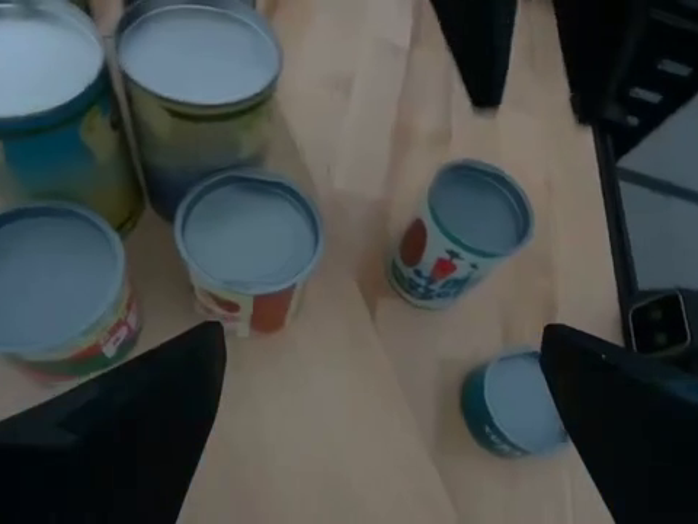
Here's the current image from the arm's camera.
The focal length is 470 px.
**Question:** distance camera the cans @ column 249, row 239
Roughly is fine. Write numbers in words.
**Answer:** twenty-one centimetres

**Question:** Which is the more distant of the point at column 439, row 207 and the point at column 455, row 124?
**Answer:** the point at column 455, row 124

**Question:** Say the depth of the point at column 101, row 309. Roughly is fine. Write numbers in words.
**Answer:** seventeen centimetres

**Question:** Estimate, in the real 3D scene, the distance from the point at column 439, row 207 to the cans @ column 249, row 239. Roughly is fine. Write numbers in words.
**Answer:** eleven centimetres

